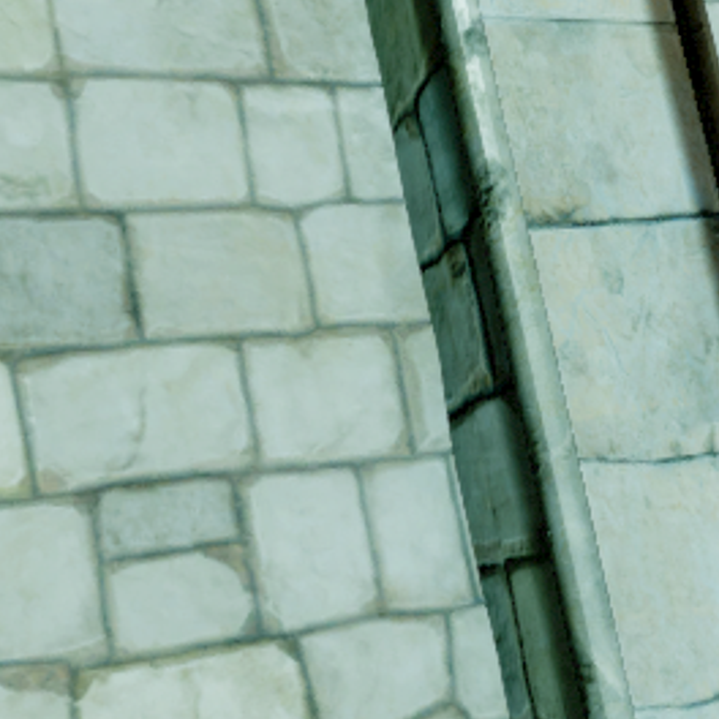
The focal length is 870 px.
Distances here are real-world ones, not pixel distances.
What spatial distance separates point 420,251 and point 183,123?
2.21 feet

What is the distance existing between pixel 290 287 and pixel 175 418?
18.2 inches

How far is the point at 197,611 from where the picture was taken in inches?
72.8

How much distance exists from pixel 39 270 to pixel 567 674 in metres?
1.47

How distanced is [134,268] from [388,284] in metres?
0.65

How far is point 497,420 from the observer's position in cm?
214

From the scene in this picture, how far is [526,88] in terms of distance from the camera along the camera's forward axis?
2281 mm

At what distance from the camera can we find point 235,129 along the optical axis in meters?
2.31

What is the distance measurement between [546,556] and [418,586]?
303 mm

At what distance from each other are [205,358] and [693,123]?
131 centimetres

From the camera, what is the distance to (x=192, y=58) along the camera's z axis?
232 centimetres

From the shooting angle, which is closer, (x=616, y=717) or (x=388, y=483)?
(x=616, y=717)

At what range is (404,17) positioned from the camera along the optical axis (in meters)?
2.44

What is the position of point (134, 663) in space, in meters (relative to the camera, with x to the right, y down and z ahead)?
(-0.48, 0.65, 1.75)

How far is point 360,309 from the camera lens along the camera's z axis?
90.3 inches

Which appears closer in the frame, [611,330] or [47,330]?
[47,330]

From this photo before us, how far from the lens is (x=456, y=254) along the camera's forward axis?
2.27 metres

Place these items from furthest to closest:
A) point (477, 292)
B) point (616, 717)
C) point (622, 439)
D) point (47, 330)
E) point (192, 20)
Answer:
point (192, 20)
point (477, 292)
point (622, 439)
point (47, 330)
point (616, 717)

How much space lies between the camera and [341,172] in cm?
241

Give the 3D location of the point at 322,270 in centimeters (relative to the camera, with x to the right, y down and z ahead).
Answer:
(-11, -20, 228)

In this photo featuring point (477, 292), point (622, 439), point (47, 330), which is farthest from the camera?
point (477, 292)

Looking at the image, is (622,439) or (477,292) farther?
(477,292)

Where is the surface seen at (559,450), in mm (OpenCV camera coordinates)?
(401, 209, 1955)
